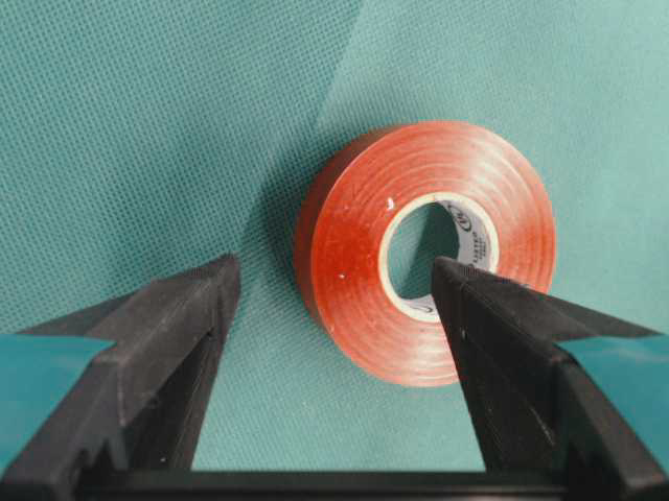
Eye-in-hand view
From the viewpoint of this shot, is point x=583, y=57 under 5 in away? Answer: No.
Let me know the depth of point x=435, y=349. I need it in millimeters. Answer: 186 mm.
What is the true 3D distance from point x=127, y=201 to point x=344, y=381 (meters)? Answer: 0.082 m.
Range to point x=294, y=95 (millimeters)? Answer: 183 mm.
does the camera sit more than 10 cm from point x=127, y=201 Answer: Yes.
